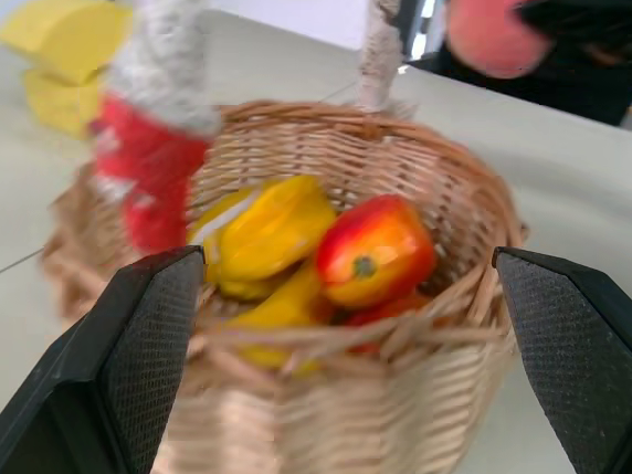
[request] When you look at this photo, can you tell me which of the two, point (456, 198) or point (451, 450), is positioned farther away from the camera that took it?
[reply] Point (456, 198)
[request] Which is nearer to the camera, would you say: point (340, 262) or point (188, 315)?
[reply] Point (188, 315)
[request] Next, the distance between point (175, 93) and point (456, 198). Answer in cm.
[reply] 17.1 cm
